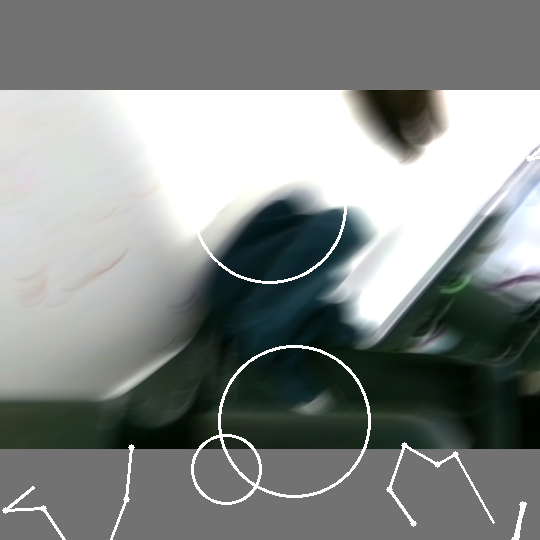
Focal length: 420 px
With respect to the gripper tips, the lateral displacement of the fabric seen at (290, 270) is 25 mm right.
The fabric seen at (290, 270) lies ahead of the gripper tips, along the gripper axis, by 11 mm.
